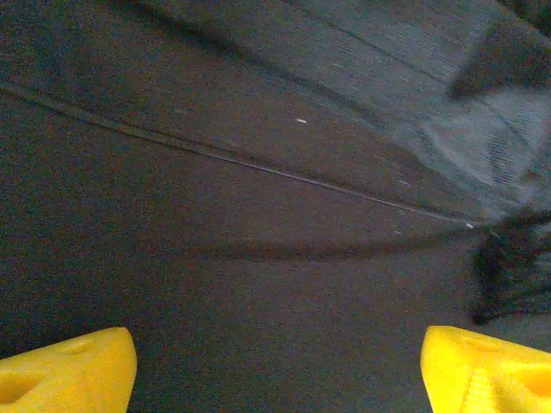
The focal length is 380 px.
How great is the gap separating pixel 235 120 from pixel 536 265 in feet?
0.514

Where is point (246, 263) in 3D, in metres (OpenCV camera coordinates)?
(-0.009, 0.017, 0.114)

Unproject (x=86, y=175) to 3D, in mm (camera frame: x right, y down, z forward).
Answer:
(-47, -8, 92)

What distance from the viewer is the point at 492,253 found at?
0.173m

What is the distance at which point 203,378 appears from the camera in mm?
108

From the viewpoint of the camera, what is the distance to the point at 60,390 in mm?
65

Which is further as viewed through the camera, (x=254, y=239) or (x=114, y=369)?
(x=254, y=239)

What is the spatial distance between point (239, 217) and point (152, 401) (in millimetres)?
55

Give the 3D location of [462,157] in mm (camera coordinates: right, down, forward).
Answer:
(71, -19, 143)

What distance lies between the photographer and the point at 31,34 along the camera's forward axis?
8.5 centimetres

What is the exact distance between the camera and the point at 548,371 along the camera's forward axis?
71 mm

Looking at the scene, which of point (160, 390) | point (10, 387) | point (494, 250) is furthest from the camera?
point (494, 250)

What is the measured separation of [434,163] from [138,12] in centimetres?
11.5

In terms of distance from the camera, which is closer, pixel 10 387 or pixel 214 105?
pixel 10 387

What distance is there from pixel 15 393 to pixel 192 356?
1.73 inches

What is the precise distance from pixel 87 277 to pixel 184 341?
0.104ft

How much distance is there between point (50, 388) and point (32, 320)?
0.029m

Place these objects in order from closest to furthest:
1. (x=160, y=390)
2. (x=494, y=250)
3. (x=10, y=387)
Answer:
(x=10, y=387), (x=160, y=390), (x=494, y=250)

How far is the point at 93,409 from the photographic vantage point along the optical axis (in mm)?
75

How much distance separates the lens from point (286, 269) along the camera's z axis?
122 millimetres

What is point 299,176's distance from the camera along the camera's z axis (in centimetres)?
12.0

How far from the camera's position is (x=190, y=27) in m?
0.094

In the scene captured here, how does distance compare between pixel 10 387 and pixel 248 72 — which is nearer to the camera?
pixel 10 387
